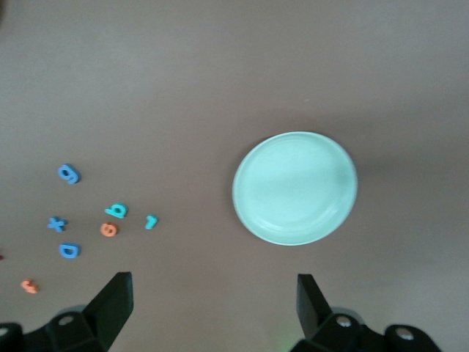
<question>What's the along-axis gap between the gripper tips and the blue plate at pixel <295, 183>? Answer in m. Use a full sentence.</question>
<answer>The gripper's remaining advance to be level with the blue plate at pixel <295, 183> is 0.314 m.</answer>
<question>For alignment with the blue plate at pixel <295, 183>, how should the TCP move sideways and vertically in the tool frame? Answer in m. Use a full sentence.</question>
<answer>Centering the claw on the blue plate at pixel <295, 183> means moving it 0.113 m to the right and 0.012 m up.</answer>
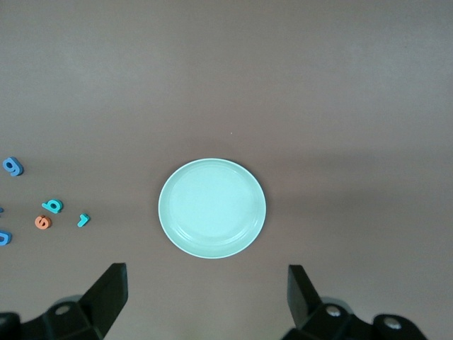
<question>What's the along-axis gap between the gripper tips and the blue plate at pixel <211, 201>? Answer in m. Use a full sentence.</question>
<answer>The gripper's remaining advance to be level with the blue plate at pixel <211, 201> is 0.356 m.</answer>
